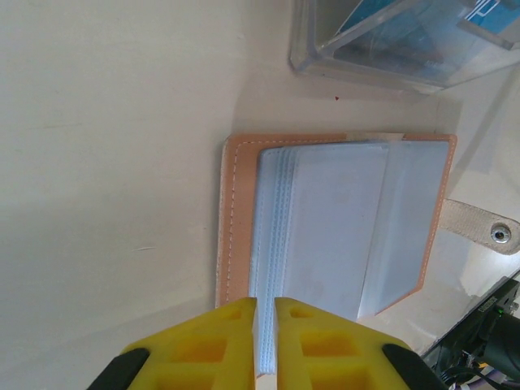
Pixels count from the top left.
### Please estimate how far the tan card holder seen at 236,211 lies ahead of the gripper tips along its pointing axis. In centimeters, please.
Approx. 2 cm.

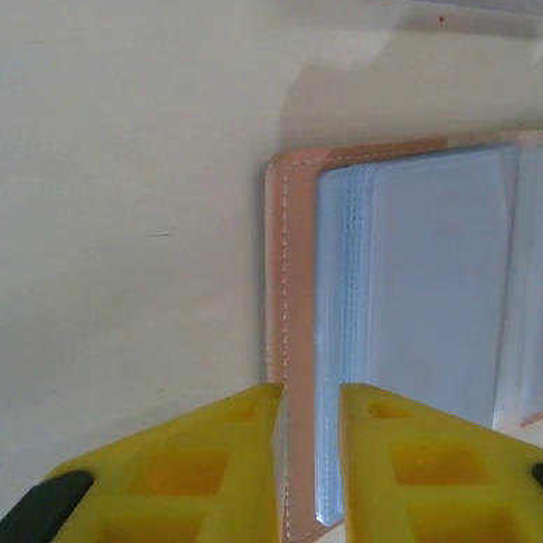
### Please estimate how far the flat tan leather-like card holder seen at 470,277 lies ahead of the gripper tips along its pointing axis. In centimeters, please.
Approx. 6 cm.

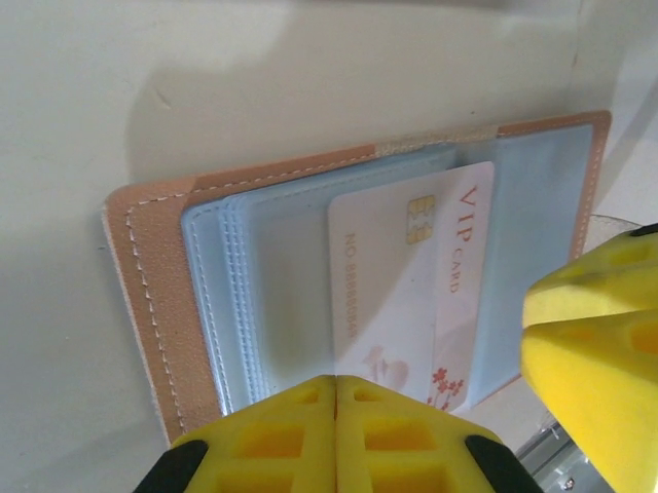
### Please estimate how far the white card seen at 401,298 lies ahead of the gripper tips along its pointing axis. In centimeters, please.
Approx. 2 cm.

